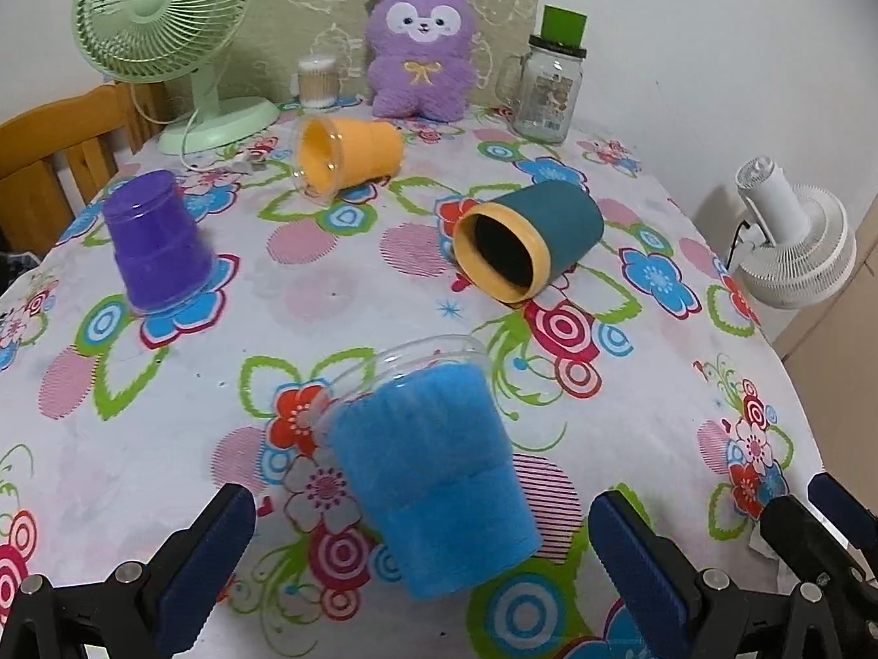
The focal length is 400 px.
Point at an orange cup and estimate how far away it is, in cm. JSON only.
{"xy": [337, 153], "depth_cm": 27.2}
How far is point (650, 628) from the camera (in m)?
0.067
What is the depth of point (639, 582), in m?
0.076
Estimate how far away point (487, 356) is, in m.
0.228
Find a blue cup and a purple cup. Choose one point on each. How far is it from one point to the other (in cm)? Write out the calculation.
Blue cup: at (416, 436), depth ~ 12.7 cm
Purple cup: at (162, 256), depth ~ 20.6 cm
Offset across the image ~ 18.4 cm
Depth offset = 20.6 - 12.7 = 7.9 cm
Distance = sqrt(offset across the image**2 + depth offset**2) = sqrt(18.4**2 + 7.9**2) = 20.0 cm
